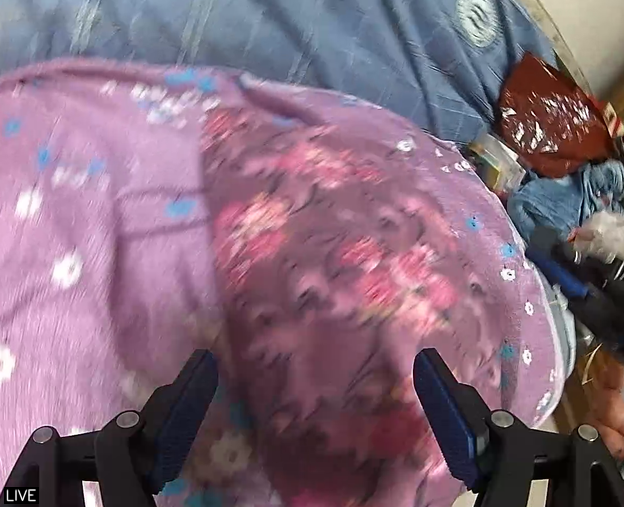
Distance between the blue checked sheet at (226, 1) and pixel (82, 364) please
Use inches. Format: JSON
{"estimate_in": 13.8}

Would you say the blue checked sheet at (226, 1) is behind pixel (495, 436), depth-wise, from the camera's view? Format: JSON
{"estimate": true}

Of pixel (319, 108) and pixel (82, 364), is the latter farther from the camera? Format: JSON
{"estimate": false}

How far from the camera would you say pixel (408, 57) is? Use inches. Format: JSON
{"estimate_in": 15.5}

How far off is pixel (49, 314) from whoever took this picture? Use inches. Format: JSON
{"estimate_in": 5.6}

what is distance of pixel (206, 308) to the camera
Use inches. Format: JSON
{"estimate_in": 7.7}

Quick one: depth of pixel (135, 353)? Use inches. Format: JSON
{"estimate_in": 6.0}

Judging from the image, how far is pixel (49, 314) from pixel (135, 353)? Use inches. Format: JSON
{"estimate_in": 2.4}

